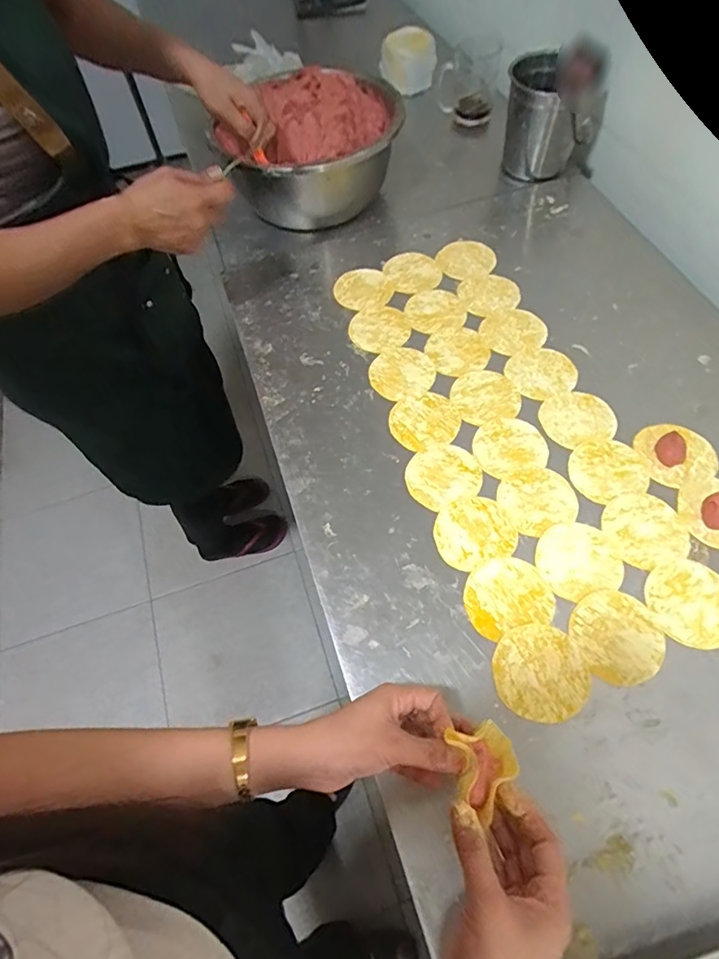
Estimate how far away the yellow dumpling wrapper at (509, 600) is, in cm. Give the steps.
Endpoints: (467, 615), (549, 586)
Actual size ~ 8.6 cm
Size in the image = sqrt((549 - 467)**2 + (615 - 586)**2) = 87 px
Focal length ~ 520 px
Depth = focal length * actual size / size in the image = 520 * 8.6 / 87 = 51.4 cm
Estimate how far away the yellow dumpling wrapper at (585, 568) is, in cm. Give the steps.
Endpoints: (534, 562), (623, 563)
Actual size ~ 8.9 cm
Size in the image = sqrt((623 - 534)**2 + (563 - 562)**2) = 89 px
Depth = focal length * actual size / size in the image = 520 * 8.9 / 89 = 52.0 cm
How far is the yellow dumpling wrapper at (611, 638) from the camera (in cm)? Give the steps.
Endpoints: (568, 634), (664, 635)
Actual size ~ 8.9 cm
Size in the image = sqrt((664 - 568)**2 + (635 - 634)**2) = 96 px
Depth = focal length * actual size / size in the image = 520 * 8.9 / 96 = 48.2 cm
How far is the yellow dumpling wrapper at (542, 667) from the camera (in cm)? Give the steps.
Endpoints: (492, 674), (590, 675)
Actual size ~ 8.9 cm
Size in the image = sqrt((590 - 492)**2 + (675 - 674)**2) = 98 px
Depth = focal length * actual size / size in the image = 520 * 8.9 / 98 = 47.2 cm
